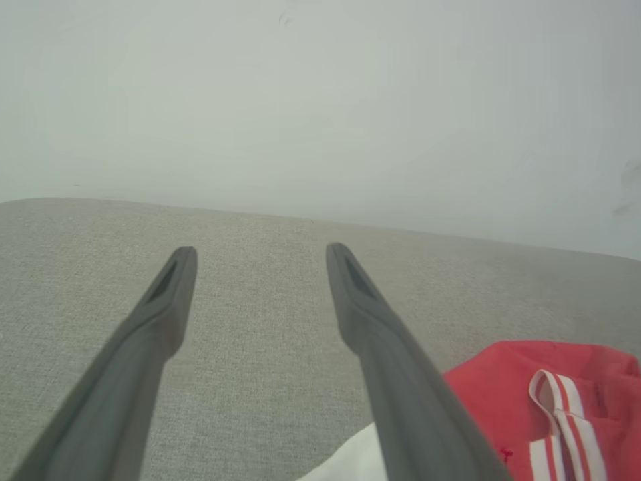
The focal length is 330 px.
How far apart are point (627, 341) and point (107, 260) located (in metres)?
0.546

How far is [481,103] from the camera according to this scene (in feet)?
1.965

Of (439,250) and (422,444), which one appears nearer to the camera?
(422,444)

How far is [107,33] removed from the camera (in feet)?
1.532

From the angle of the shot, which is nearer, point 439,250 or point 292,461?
point 292,461

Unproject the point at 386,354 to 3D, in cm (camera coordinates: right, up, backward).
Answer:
(1.4, -2.4, -7.2)

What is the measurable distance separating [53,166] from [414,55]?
695 millimetres

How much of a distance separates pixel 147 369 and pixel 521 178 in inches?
30.37

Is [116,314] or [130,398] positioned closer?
[130,398]

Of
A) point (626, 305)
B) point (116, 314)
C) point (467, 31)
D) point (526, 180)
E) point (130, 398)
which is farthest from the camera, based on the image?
point (526, 180)

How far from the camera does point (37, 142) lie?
1.775 ft

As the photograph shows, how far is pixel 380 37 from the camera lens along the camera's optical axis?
525 mm

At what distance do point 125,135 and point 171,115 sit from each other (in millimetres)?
97

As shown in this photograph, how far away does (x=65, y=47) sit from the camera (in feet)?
1.535

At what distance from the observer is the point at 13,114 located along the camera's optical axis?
509mm

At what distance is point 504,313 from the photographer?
363 mm

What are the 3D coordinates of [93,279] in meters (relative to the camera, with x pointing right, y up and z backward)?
(-0.217, -0.038, -0.288)

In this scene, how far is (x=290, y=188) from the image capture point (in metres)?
0.642

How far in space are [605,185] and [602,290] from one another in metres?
0.388

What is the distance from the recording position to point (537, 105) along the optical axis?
2.012 feet

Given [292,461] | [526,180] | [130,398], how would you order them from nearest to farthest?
[130,398] → [292,461] → [526,180]

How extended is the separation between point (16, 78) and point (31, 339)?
1.755 feet

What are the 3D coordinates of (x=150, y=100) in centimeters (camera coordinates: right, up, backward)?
(-29.6, 24.6, -52.8)
